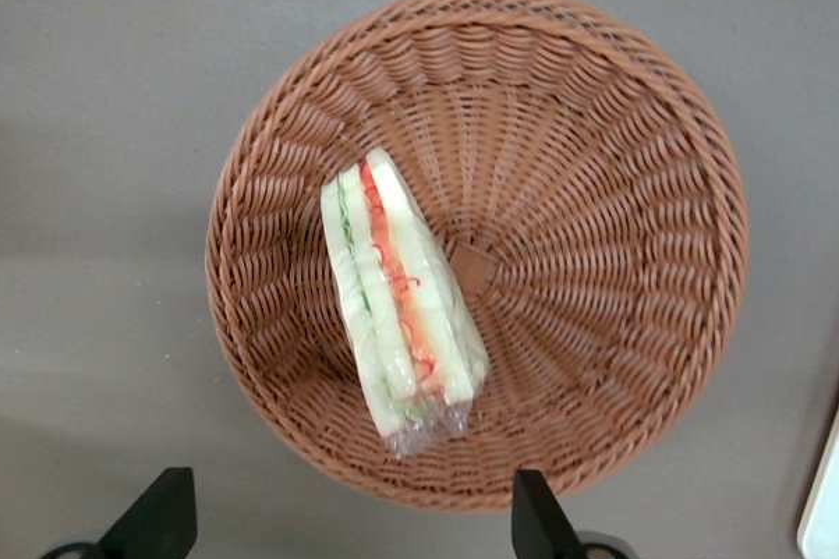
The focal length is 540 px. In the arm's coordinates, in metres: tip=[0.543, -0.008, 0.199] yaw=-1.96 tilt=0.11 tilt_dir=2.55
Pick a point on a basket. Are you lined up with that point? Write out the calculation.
Basket: pixel (566, 163)
Going straight down, the gripper lands at: (374, 370)
Gap right in the image: about 0.106 m
Gap up in the image: about 0.089 m
Image right, in the arm's axes = (cos(yaw), sin(yaw)) = (cos(-1.96), sin(-1.96)) = (-0.379, -0.925)
Image up, in the arm's axes = (-sin(yaw), cos(yaw)) = (0.925, -0.379)
Move = gap right * image right + gap up * image up = 0.106 * (-0.379, -0.925) + 0.089 * (0.925, -0.379) = (0.042, -0.132) m
Goal = tip + move = (0.543, -0.008) + (0.042, -0.132) = (0.585, -0.140) m
Length of the move = sqrt(0.042^2 + (-0.132)^2) = 0.139 m
Lined up (within 0.02 m)? 0.139 >= 0.02, so no
